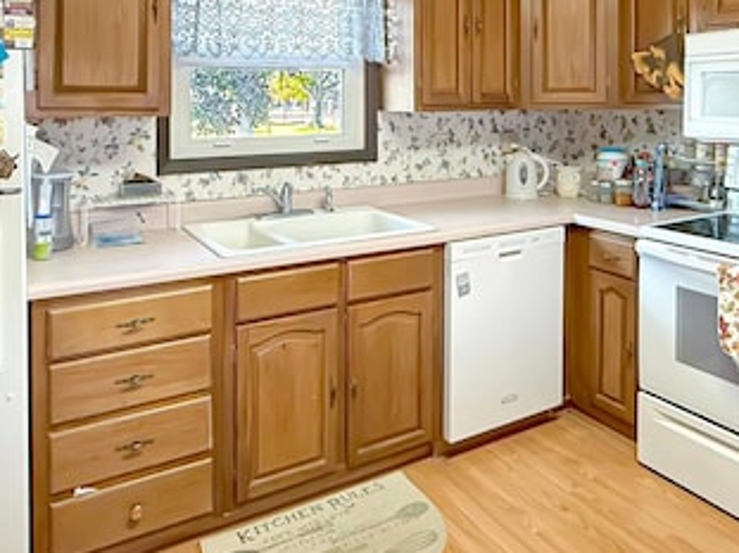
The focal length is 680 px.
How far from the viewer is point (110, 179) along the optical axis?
2519 mm

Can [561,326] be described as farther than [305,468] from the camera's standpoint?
Yes

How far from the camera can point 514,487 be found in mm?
2625

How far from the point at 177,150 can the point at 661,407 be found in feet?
6.87

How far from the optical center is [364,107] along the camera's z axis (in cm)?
305

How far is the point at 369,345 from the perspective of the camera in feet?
8.28

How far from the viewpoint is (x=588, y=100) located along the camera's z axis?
300 cm

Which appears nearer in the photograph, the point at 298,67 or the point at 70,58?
the point at 70,58

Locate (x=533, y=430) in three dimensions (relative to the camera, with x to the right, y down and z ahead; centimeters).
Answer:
(69, 63, 303)

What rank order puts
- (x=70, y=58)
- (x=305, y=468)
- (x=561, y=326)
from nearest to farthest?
(x=70, y=58) < (x=305, y=468) < (x=561, y=326)

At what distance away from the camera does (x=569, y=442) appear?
2.93m

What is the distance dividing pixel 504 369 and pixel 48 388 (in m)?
1.69

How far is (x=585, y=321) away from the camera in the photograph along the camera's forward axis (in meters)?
2.96

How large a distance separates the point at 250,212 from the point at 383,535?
1309 millimetres

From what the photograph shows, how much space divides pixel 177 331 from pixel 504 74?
6.14ft

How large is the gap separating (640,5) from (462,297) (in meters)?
1.51

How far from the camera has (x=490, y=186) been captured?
346 cm

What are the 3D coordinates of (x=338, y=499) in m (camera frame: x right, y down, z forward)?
(-0.11, 0.75, 2.53)

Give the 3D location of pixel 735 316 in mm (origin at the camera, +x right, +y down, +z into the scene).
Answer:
(1171, 113, 2223)

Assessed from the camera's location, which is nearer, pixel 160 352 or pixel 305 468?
pixel 160 352

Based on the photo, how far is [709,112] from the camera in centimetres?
252

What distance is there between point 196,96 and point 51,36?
68cm

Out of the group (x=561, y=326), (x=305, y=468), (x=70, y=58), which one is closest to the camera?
(x=70, y=58)
